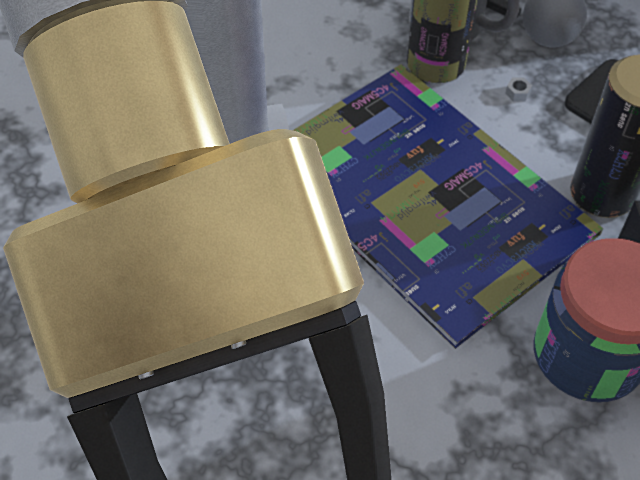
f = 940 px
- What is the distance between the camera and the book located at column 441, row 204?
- About 74.8cm.
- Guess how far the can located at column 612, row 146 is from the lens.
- About 68.6cm.
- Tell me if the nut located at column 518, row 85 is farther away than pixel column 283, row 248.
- Yes.
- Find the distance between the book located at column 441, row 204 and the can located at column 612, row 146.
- About 13.8cm.
